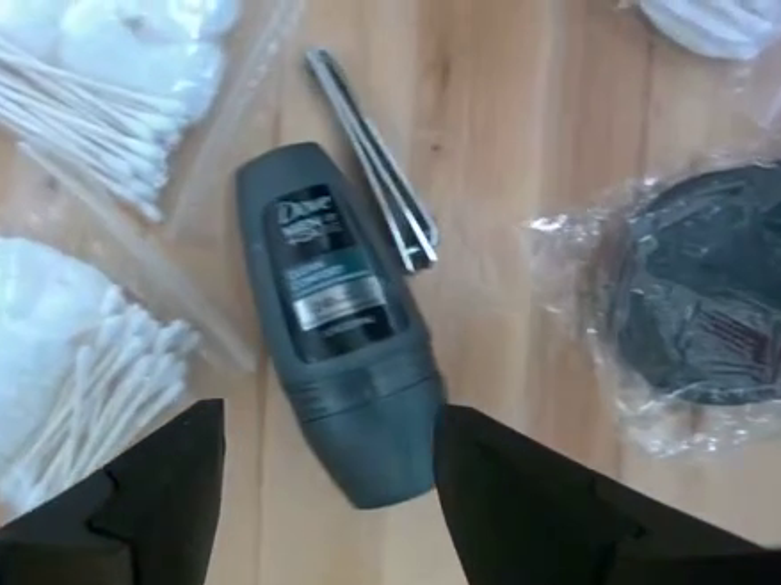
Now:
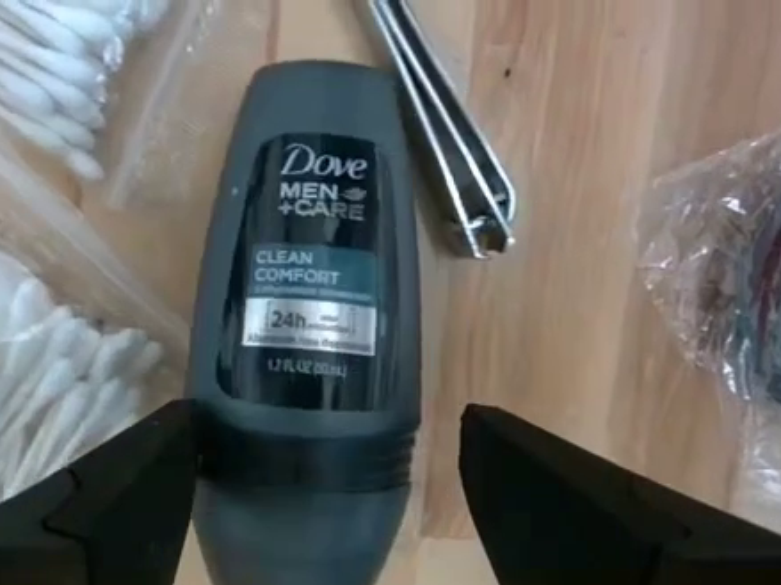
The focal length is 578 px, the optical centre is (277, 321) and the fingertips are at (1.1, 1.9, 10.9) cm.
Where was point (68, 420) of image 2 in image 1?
[137, 380]
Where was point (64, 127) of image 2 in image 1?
[139, 187]
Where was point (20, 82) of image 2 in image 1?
[115, 160]
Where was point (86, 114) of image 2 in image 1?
[153, 178]
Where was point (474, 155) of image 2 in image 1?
[408, 204]
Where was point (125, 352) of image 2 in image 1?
[176, 336]
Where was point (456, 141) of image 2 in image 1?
[396, 197]
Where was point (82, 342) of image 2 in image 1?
[148, 326]
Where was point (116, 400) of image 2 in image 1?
[170, 368]
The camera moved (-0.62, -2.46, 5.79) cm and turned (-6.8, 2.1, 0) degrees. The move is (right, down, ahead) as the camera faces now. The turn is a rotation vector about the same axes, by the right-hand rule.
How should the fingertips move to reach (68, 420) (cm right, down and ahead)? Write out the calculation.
Match in image 1: (137, 380)
Lens distortion: small
Corrected for the turn = (137, 380) rotated by (6.8, -2.1, 0) degrees = (115, 311)
Shift in y = 311 − 420 = -109 px
Pixels from centre = 311 − 321 = -10 px
Depth = (focal length × move down − pixels from centre × move ahead) ÷ shift = (578 × (-2.46) − (-10) × 5.79) ÷ (-109) = (-1421.88 − (-57.9)) ÷ (-109) = -1363.98 ÷ (-109) = 12.5 cm
Right of the camera = (x − centre x) × depth ÷ focal length = (68 − 277) × 12.5 ÷ 578 = -4.5 cm
Down from the camera = (y − centre y) × depth ÷ focal length = (420 − 321) × 12.5 ÷ 578 = 2.1 cm
From the fingertips = (right, down, depth) − fingertips = (-4.5, 2.1, 12.5) − (1.1, 1.9, 10.9) = (-5.6, 0.2, 1.6) cm
Would closing now pinch that exact spot? no
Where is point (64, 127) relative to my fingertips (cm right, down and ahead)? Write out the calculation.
Match in image 1: (139, 187)
Lens distortion: small
Corrected for the turn = (139, 187) rotated by (6.8, -2.1, 0) degrees = (111, 111)
Shift in x = 111 − 64 = 47 px
Pixels from centre = 111 − 277 = -166 px
Depth = (focal length × move right − pixels from centre × move ahead) ÷ shift = (578 × (-0.62) − (-166) × 5.79) ÷ 47 = (-358.36 − (-961.14)) ÷ 47 = 602.78 ÷ 47 = 12.8 cm
Right of the camera = (x − centre x) × depth ÷ focal length = (64 − 277) × 12.8 ÷ 578 = -4.7 cm
Down from the camera = (y − centre y) × depth ÷ focal length = (127 − 321) × 12.8 ÷ 578 = -4.3 cm
From the fingertips = (right, down, depth) − fingertips = (-4.7, -4.3, 12.8) − (1.1, 1.9, 10.9) = (-5.8, -6.2, 1.9) cm
Would closing now pinch that exact spot? no
